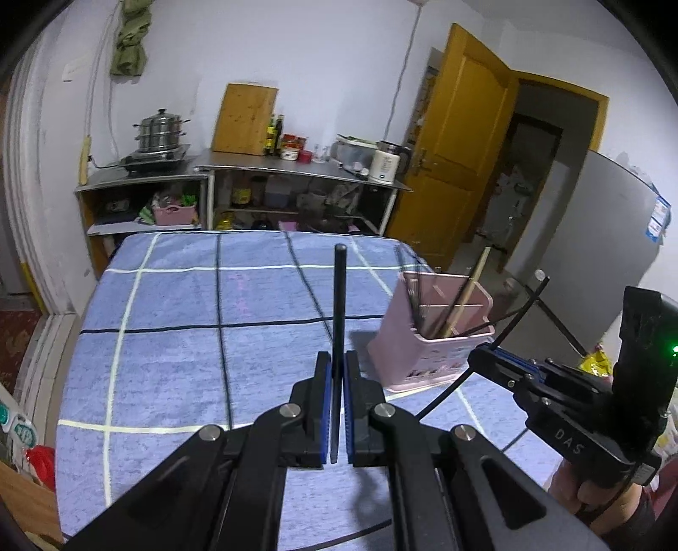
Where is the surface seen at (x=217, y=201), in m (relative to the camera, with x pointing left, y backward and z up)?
(0.687, -1.351, 0.522)

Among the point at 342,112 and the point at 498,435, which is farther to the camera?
the point at 342,112

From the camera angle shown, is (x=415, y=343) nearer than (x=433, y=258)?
Yes

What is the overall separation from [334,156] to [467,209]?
3.692 ft

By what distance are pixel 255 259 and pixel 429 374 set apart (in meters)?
0.388

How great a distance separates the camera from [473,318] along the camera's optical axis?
0.362m

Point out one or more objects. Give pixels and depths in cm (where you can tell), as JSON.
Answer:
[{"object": "black chopstick", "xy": [337, 305]}, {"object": "yellow door", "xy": [458, 161], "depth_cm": 149.5}, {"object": "steel counter", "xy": [296, 169], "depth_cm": 119.1}, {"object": "holder", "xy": [423, 352], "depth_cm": 29.5}, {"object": "blue checked tablecloth", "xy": [169, 339], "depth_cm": 31.0}]

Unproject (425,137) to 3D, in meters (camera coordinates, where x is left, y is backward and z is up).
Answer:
(-0.550, -1.324, 0.941)

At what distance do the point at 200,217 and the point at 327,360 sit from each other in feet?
4.146

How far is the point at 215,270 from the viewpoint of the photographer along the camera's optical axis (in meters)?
0.457

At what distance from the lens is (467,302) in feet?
1.230

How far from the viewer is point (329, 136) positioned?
1.481 metres

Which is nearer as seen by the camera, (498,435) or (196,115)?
(498,435)

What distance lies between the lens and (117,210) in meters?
0.952

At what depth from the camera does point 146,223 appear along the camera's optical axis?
101.2 centimetres

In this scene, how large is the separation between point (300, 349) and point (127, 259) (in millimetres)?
408

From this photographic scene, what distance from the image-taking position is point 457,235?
1978mm

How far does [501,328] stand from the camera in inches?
45.89
